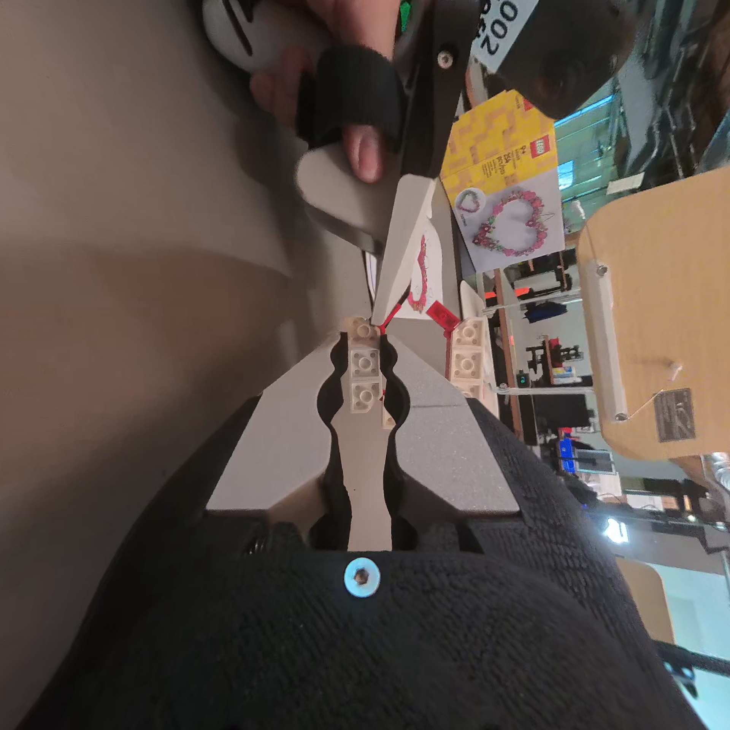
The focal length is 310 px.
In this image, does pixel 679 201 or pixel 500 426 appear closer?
pixel 500 426

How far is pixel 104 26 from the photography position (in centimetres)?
10.6

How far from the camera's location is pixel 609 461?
2.901m

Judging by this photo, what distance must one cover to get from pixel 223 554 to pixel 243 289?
0.112 meters

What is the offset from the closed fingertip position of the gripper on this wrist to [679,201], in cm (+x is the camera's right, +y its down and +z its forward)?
(36.2, -17.5, 19.9)

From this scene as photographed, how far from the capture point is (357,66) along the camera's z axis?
108 mm

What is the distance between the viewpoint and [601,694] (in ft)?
0.127

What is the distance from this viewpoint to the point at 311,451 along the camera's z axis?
77 mm

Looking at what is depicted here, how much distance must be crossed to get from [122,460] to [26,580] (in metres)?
0.031

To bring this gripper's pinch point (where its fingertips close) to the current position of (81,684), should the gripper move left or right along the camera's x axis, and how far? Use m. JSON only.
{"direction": "left", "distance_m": 0.039}

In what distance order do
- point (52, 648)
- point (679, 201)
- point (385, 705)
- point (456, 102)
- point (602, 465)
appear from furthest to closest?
point (602, 465) → point (679, 201) → point (456, 102) → point (52, 648) → point (385, 705)

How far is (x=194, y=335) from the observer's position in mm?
118

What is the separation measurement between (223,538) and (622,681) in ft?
0.212

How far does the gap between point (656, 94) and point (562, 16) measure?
7966 millimetres

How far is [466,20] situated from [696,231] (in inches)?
16.95

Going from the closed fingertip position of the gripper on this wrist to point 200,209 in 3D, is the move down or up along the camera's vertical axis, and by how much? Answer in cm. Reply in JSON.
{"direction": "up", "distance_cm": 5.1}

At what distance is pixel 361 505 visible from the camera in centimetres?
19.1

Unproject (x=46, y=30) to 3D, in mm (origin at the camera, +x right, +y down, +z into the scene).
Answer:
(-96, -101, 93)

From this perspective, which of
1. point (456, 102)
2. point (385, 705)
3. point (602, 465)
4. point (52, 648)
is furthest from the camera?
point (602, 465)

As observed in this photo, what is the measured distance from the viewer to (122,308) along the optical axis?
0.326 ft

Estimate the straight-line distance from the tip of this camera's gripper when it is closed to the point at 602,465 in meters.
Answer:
3.704

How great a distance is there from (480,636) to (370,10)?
0.176 m

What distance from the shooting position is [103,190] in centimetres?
10.0

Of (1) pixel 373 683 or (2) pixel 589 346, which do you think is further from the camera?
(2) pixel 589 346

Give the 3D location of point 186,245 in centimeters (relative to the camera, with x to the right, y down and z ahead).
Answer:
(-7.0, -4.7, 12.0)

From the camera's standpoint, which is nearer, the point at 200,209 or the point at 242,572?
the point at 242,572

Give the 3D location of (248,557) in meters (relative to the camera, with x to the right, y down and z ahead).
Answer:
(-0.020, 0.033, 0.053)
